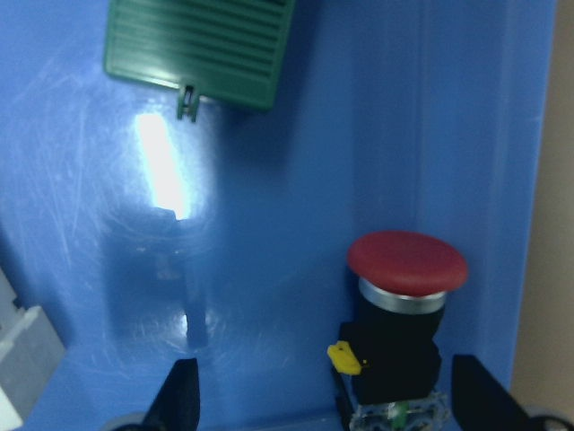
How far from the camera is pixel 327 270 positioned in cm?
15.7

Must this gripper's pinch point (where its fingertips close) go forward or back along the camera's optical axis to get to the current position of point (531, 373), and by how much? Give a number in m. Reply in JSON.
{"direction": "forward", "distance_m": 0.031}

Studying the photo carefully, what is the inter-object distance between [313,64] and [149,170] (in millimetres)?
63

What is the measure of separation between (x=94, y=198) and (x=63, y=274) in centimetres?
2.9

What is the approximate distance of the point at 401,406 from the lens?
0.15m

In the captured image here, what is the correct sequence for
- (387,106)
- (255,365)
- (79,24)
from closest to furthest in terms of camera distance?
(79,24) → (387,106) → (255,365)

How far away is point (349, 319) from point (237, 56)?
0.11 metres

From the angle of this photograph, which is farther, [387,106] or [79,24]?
[387,106]

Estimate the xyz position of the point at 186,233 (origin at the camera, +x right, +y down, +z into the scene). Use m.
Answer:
(-0.036, 0.005, 0.144)

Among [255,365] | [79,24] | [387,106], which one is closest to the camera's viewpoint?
[79,24]

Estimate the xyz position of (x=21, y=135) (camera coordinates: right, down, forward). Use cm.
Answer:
(-8.1, -2.5, 12.6)

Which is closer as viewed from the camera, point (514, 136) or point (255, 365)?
point (514, 136)

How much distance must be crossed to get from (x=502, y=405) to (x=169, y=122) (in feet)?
0.42

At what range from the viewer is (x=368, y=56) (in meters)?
0.14

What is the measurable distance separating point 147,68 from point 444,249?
106 mm

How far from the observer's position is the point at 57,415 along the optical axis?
156 mm

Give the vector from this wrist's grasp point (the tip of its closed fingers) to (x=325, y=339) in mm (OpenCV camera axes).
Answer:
(2, -9, 5)

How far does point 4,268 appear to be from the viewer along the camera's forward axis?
0.14 meters

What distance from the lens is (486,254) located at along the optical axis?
13.9 centimetres

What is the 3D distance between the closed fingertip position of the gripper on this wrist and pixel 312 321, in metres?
0.02

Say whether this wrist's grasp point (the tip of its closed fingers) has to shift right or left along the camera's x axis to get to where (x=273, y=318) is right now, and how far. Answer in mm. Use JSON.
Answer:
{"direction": "left", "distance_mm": 18}

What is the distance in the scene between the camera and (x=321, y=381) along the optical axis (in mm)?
171

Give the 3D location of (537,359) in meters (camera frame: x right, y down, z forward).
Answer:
(0.113, 0.065, 0.189)

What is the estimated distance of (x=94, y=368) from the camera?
153mm

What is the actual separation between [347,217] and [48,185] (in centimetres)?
10.0

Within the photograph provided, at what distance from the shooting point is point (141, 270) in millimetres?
145
